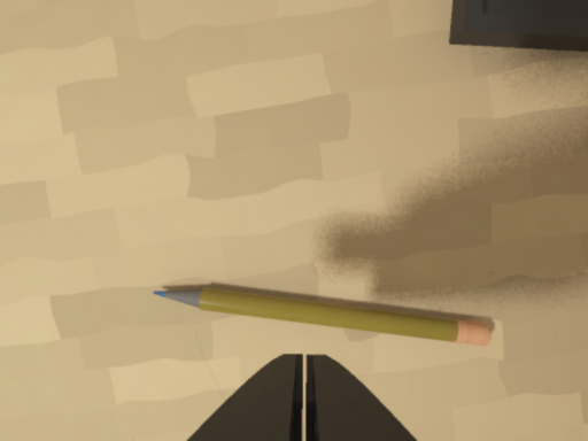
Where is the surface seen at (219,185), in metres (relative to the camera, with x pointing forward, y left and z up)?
(0.136, 0.029, 0.013)

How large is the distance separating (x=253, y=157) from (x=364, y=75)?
0.171 feet

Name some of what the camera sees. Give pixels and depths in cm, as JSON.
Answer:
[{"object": "pen", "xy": [333, 315], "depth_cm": 13.1}]

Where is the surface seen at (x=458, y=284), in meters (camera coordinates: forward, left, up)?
(0.138, -0.064, -0.025)

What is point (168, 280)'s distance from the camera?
0.14 m

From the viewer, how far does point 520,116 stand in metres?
0.13

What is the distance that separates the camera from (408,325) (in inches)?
5.16

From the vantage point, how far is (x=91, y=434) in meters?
0.14

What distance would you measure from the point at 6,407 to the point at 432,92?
0.689ft

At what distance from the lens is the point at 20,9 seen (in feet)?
0.43

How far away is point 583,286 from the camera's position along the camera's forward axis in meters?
0.14

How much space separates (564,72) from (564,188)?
4.3cm

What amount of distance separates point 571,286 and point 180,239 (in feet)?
0.50

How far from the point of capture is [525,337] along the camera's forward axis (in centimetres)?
14.0

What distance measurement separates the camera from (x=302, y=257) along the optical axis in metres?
0.14
